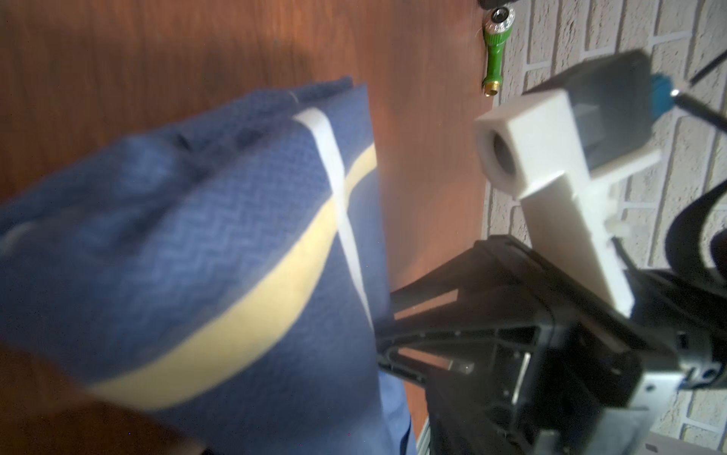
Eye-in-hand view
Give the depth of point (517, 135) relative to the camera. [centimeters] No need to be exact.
9 centimeters.

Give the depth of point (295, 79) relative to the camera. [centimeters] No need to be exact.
9 centimeters.

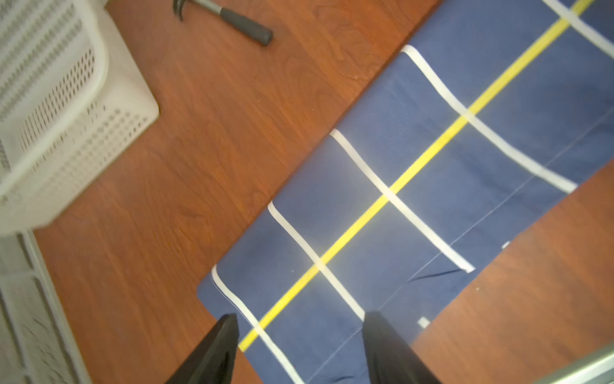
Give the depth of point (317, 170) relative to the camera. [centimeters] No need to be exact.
24 centimeters.

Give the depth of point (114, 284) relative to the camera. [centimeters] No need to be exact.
33 centimeters.

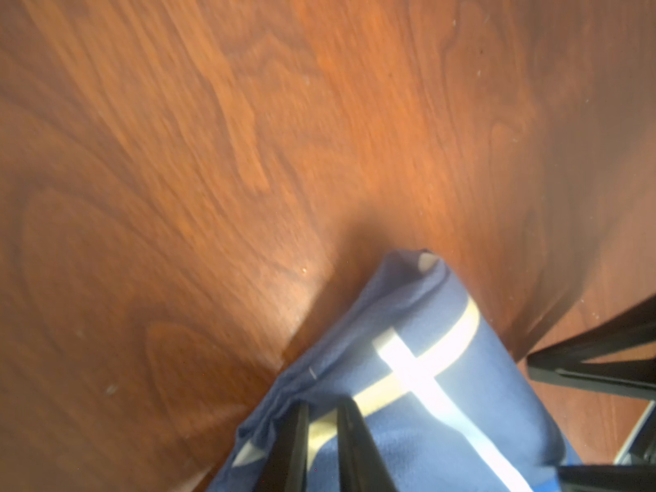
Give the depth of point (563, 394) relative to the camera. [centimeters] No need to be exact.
19 centimeters.

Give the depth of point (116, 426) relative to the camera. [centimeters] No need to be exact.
8 centimeters.

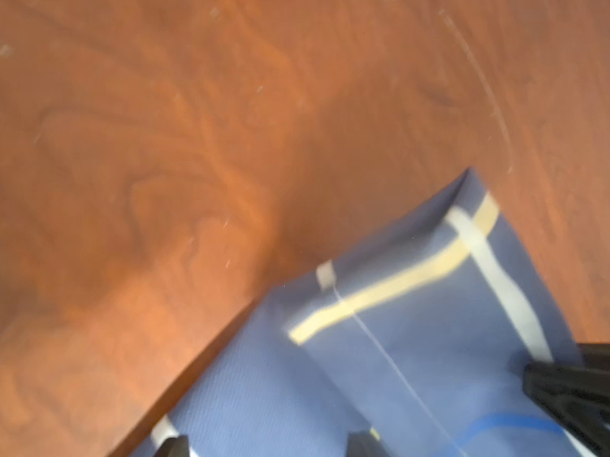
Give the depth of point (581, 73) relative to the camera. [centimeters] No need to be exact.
33 centimeters.

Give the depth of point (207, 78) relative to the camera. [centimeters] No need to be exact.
17 centimeters.

